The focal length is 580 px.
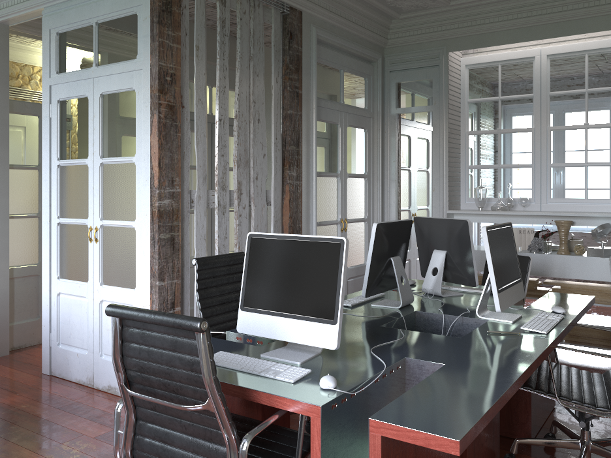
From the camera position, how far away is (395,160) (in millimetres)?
5578

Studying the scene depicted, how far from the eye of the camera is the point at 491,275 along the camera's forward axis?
9.25 ft

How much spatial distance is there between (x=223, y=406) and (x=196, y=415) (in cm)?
16

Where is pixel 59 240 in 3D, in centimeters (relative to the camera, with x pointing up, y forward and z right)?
(-8, 431, -183)

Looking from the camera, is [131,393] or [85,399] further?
[85,399]

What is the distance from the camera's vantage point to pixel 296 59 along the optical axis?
4.34 metres

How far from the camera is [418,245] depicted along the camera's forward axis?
12.8 ft

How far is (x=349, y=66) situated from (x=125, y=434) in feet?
12.7

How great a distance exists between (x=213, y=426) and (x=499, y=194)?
3972 millimetres

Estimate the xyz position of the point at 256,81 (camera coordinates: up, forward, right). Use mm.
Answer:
(1040, 4025, -349)

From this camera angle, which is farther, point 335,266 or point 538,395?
point 538,395

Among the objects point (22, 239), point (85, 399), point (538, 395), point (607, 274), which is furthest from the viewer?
point (22, 239)

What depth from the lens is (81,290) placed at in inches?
164

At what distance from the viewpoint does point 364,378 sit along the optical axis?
2077 millimetres

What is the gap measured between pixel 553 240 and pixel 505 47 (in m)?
3.98

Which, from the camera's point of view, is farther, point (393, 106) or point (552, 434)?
point (393, 106)

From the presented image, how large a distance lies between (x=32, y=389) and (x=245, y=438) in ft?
9.68

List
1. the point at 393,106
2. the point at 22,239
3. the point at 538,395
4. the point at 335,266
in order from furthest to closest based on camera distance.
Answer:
the point at 393,106, the point at 22,239, the point at 538,395, the point at 335,266

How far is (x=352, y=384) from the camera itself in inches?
79.0

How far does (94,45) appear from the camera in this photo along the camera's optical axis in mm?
3963

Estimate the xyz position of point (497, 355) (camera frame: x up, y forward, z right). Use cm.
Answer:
(-50, 236, 77)

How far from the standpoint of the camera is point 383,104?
18.4 feet

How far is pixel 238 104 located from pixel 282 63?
65 centimetres
